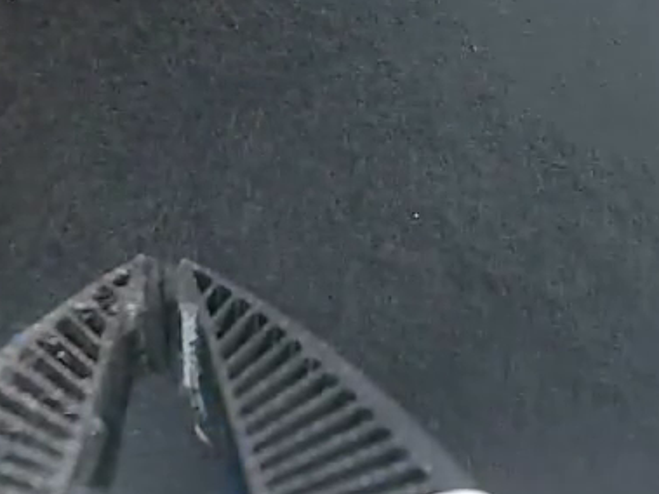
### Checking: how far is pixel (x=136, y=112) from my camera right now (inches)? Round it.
7

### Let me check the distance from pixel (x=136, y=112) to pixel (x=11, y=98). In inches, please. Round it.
1

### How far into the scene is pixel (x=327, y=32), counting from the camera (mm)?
213

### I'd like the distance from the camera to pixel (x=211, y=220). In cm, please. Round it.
18

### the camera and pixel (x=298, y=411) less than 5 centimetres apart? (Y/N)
N.

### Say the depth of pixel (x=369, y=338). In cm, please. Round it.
19

